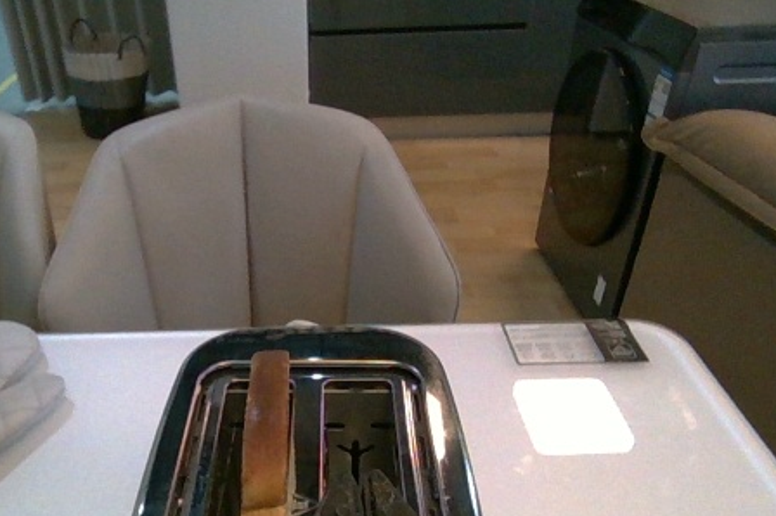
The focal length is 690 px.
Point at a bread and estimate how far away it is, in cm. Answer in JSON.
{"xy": [264, 473], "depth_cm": 28.6}
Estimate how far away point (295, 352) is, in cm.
38.9
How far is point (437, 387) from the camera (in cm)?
36.9
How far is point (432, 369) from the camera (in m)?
0.380
